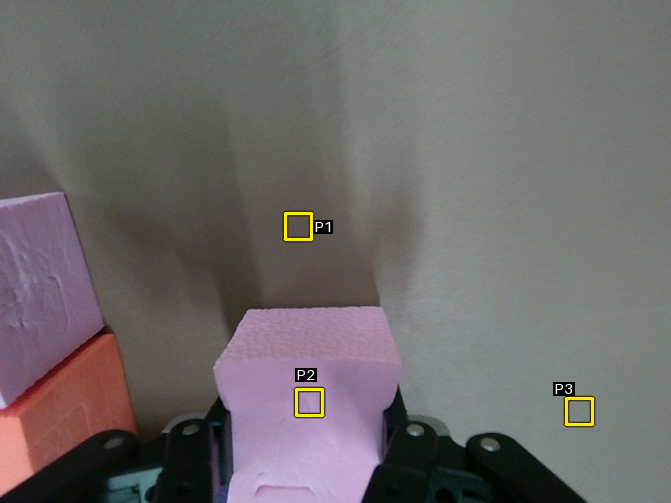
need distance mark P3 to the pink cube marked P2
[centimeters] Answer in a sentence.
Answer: Measured point to point, mark P3 and the pink cube marked P2 are 15.2 cm apart.
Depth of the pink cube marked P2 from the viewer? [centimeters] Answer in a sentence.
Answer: In this image, the depth of the pink cube marked P2 is roughly 12.7 cm.
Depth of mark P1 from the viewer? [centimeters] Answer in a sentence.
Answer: From the lens, mark P1 is about 17.4 cm away.
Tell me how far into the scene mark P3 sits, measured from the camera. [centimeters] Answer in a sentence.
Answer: Mark P3 appears at a camera distance of 20.1 cm.
